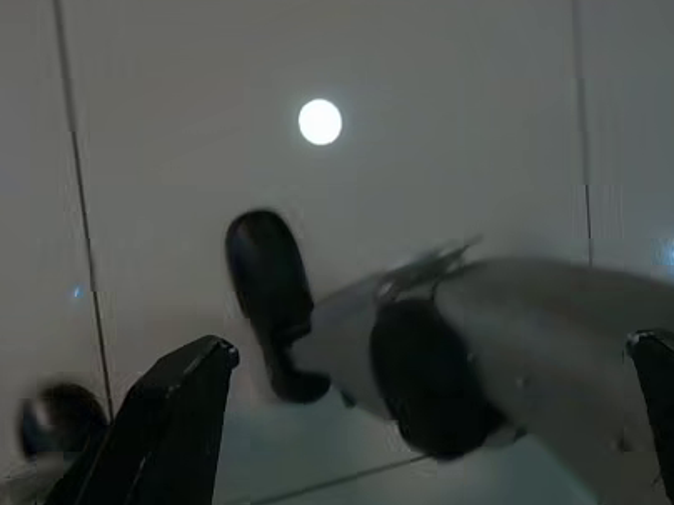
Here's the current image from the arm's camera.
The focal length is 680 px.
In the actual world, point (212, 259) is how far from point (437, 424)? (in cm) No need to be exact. They're about 36 cm apart.
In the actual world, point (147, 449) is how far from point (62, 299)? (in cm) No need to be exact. They're about 56 cm apart.
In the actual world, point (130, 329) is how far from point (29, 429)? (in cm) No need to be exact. They're about 12 cm apart.
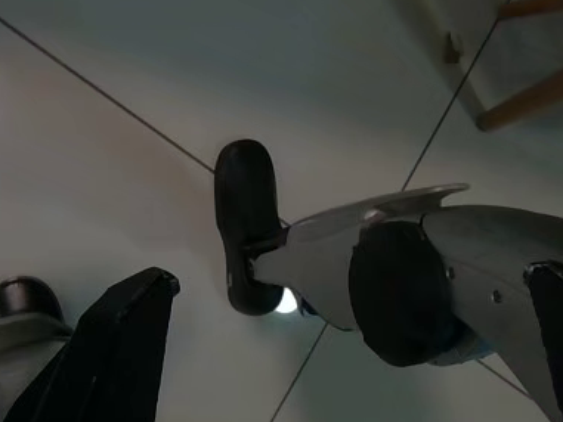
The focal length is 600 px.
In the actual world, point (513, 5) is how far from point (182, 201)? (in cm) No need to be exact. They're about 54 cm apart.
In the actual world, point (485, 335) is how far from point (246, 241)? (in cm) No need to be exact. They're about 38 cm apart.
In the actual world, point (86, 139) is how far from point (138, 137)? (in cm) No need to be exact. They're about 5 cm apart.
